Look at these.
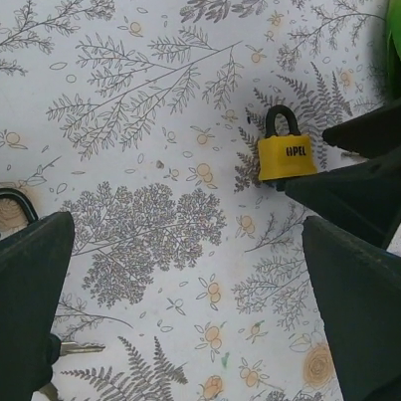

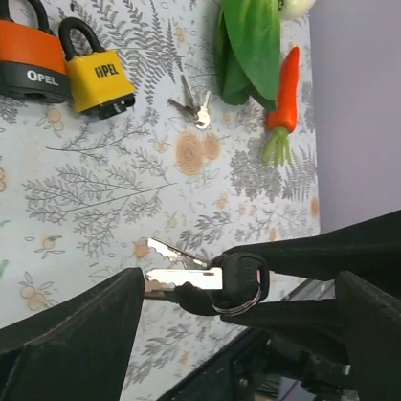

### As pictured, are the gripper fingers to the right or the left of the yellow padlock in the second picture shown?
Right

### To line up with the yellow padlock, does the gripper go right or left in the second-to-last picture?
Right

